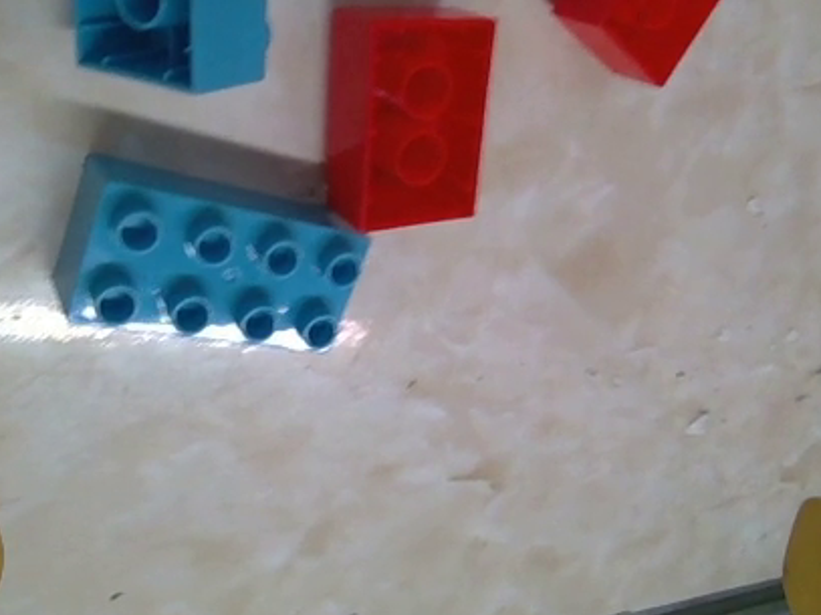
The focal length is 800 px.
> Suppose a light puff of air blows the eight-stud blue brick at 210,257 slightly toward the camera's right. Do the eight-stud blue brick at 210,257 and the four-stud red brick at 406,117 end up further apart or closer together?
closer together
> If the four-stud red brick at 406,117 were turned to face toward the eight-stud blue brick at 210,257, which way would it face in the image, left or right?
left
